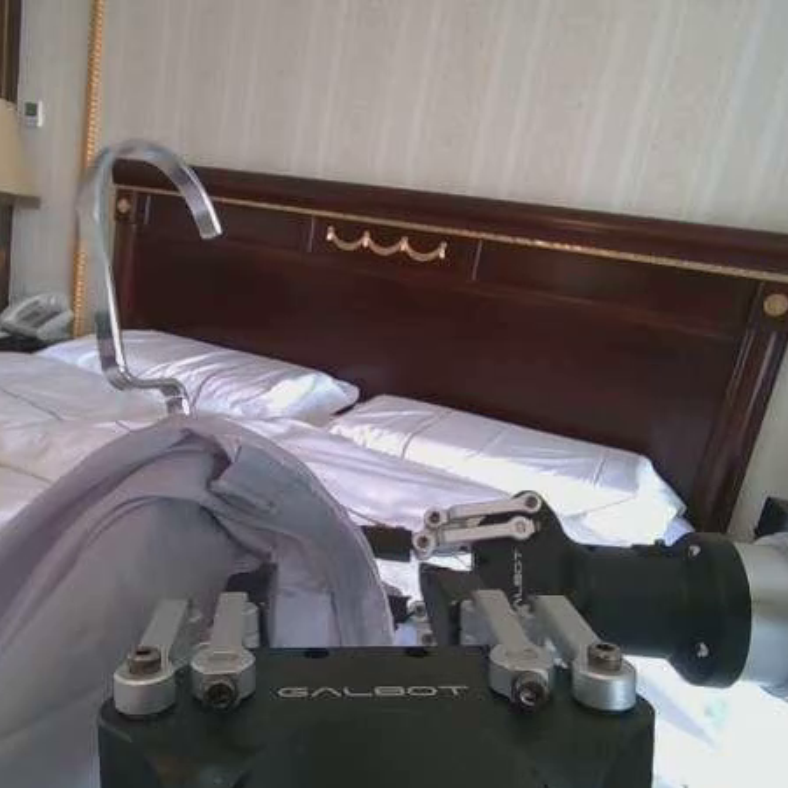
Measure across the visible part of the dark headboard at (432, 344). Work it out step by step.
Real size ~ 186.0 cm
Endpoints: (126, 308), (772, 384)
Apparent size = sqrt((772 - 126)**2 + (384 - 308)**2) = 650 px
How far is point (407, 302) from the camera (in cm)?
186.0
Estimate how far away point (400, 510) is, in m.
1.023
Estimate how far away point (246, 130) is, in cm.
207.2
